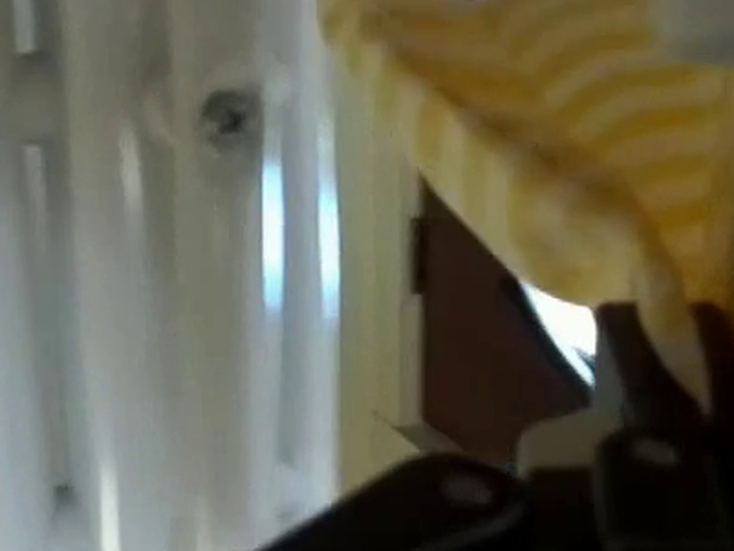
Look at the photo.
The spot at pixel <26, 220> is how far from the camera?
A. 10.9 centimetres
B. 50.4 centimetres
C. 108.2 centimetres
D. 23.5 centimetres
D.
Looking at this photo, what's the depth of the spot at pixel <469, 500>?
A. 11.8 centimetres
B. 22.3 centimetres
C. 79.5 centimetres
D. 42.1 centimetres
A.
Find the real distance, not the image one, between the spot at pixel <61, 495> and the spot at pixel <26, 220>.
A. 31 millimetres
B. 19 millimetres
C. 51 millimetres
C.
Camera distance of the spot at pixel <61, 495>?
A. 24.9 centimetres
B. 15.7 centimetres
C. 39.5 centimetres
A.
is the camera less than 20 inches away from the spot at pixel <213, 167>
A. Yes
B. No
A.
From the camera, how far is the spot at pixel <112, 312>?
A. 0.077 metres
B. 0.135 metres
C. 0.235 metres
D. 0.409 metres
C.
